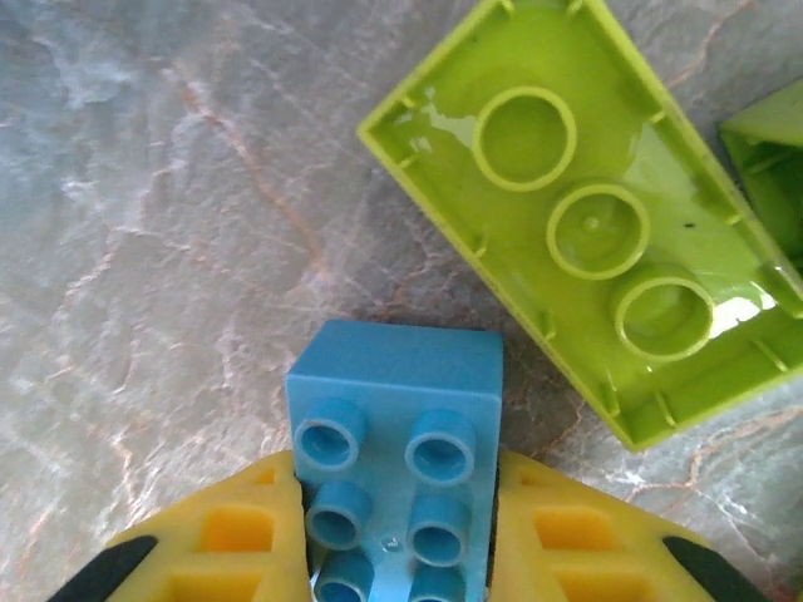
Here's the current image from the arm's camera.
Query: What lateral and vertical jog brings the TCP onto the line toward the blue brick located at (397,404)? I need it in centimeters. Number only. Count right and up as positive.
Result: -0.2, +2.7
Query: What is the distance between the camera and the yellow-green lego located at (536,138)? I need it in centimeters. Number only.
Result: 6.5
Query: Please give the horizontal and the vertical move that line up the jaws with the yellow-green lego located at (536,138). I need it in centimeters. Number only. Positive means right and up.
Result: +1.7, +6.3
